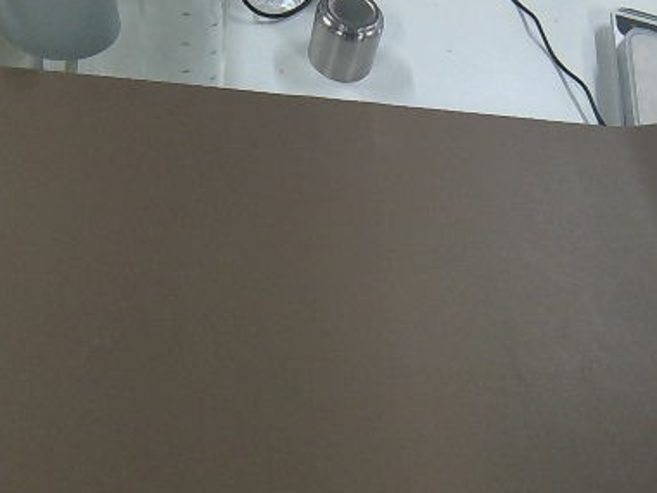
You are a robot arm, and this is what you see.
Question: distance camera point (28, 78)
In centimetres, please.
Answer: Roughly 51 cm.

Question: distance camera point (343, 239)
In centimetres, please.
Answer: Roughly 49 cm.

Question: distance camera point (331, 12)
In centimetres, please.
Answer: Roughly 67 cm.

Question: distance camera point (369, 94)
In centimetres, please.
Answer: Roughly 70 cm.

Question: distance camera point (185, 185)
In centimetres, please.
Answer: Roughly 49 cm.

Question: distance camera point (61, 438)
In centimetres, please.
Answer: Roughly 40 cm.

